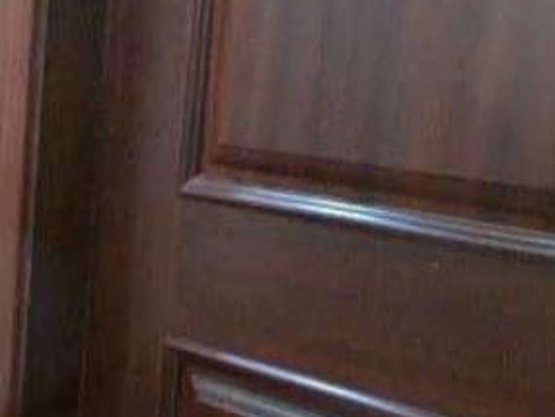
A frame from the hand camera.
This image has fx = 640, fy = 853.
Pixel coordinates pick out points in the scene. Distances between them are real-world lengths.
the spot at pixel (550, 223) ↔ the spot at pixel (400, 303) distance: 14.3 cm
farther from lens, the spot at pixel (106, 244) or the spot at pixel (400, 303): the spot at pixel (106, 244)
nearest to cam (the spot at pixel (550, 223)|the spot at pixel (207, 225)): the spot at pixel (550, 223)
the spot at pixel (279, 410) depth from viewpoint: 67.4 cm
